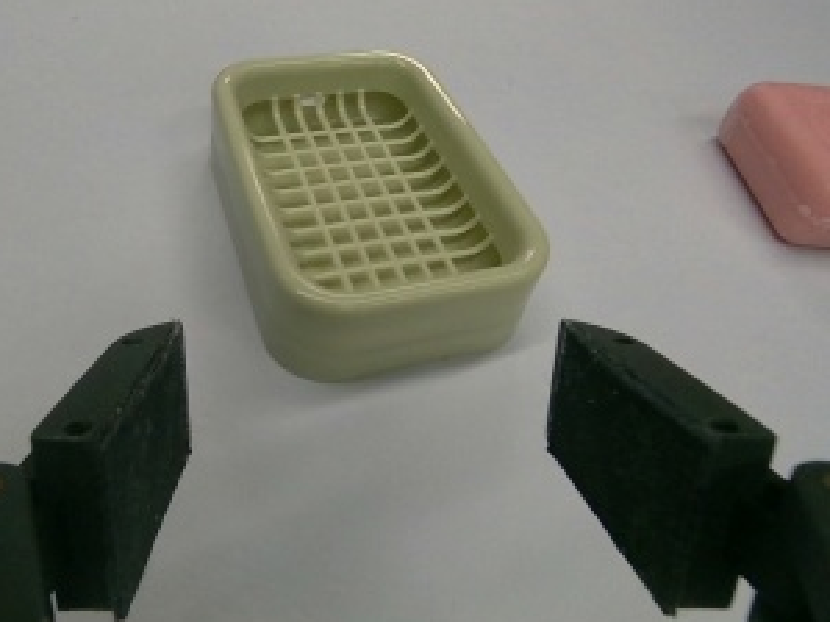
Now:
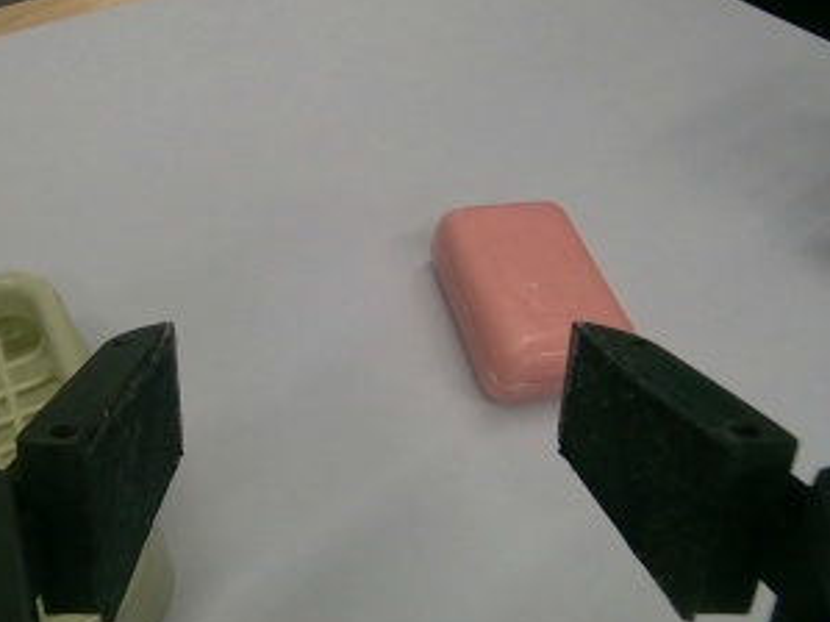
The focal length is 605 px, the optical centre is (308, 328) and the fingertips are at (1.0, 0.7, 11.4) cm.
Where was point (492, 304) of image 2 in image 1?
[806, 151]
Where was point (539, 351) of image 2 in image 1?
out of view
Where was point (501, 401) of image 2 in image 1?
[795, 242]
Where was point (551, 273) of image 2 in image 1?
out of view
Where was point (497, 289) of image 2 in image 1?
[810, 141]
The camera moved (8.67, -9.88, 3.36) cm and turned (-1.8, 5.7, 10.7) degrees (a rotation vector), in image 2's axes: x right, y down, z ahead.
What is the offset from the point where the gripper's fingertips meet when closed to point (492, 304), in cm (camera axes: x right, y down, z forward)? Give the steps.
Same point in image 1: (806, 151)
Lens distortion: small
Corrected for the turn = (806, 151) rotated by (1.8, -5.7, -10.7) degrees = (678, 64)
Shift in y = 64 - 304 = -240 px
Pixels from centre = 64 - 328 = -264 px
Depth = (focal length * move down - pixels from centre * move ahead) / shift = (605 * (-9.88) - (-264) * 3.36) / (-240) = (-5977.4 - (-887.04)) / (-240) = -5090.36 / (-240) = 21.2 cm
Right of the camera = (x - centre x) * depth / focal length = (492 - 308) * 21.2 / 605 = 6.4 cm
Down from the camera = (y - centre y) * depth / focal length = (304 - 328) * 21.2 / 605 = -0.8 cm
Offset = (right, down, depth) - fingertips = (6.4, -0.8, 21.2) - (1.0, 0.7, 11.4) = (5.4, -1.5, 9.8) cm
Is that point where the fingertips would close? no
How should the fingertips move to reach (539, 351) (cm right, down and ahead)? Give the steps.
Same point in image 1: out of view, so can't triangulate
Depth by eye ≈ 20.0 cm
Right of the camera = (x - centre x) * depth / focal length = (539 - 308) * 20.0 / 605 = 7.6 cm
Down from the camera = (y - centre y) * depth / focal length = (351 - 328) * 20.0 / 605 = 0.8 cm
Offset = (right, down, depth) - fingertips = (7.6, 0.8, 20.0) - (1.0, 0.7, 11.4) = (6.6, 0.1, 8.6) cm
Is that point where the fingertips would close? no
